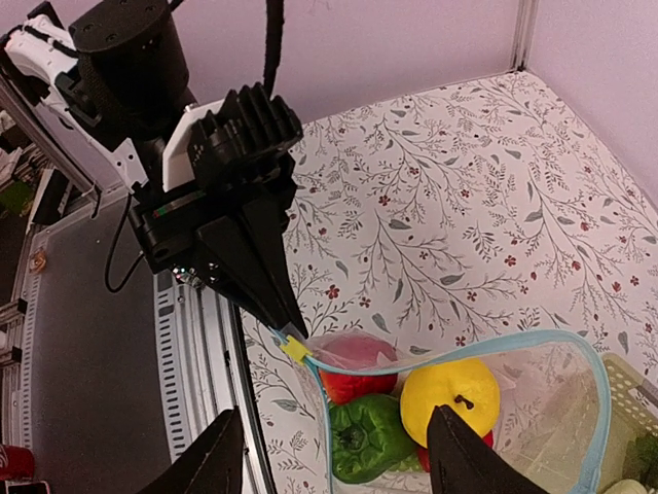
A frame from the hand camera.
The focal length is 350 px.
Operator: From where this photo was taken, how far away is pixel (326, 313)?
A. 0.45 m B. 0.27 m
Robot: A
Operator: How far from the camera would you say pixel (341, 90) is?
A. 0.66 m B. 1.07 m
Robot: A
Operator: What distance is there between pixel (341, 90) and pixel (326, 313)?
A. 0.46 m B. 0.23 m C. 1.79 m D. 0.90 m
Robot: A
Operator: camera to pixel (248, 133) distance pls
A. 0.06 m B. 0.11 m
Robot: B
